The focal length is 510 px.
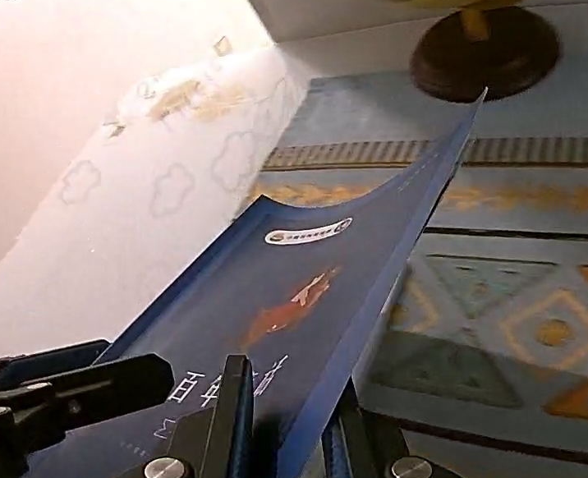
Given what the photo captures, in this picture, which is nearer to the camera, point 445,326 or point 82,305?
point 445,326

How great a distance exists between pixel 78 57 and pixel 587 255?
64.30 inches

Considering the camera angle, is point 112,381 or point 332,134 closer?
point 112,381

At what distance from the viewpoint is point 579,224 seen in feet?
0.909

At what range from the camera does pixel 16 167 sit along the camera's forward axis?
1.349 meters

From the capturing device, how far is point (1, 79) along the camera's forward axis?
129.8cm

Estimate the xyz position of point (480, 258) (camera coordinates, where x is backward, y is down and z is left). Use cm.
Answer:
(-29.8, 1.2, -11.4)

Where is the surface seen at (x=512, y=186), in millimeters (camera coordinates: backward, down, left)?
(-319, -36, -147)

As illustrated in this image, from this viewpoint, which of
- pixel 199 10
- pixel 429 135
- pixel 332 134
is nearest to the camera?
pixel 429 135

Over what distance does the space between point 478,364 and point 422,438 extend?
50 millimetres

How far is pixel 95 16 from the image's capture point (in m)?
1.536

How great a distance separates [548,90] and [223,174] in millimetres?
307

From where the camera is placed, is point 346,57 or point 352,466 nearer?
point 352,466

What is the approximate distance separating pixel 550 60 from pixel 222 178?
322mm

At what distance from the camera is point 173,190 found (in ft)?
1.696

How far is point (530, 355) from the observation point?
0.245 metres

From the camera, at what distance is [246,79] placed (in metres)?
0.607

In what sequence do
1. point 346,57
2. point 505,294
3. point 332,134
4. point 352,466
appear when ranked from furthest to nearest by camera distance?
point 346,57
point 332,134
point 505,294
point 352,466

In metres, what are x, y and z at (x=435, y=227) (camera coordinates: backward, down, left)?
(-0.330, -0.008, -0.094)

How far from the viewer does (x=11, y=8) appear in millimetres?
1300

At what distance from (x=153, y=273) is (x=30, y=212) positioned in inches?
39.77

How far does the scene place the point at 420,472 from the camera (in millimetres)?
77

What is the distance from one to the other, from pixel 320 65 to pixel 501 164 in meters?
0.277
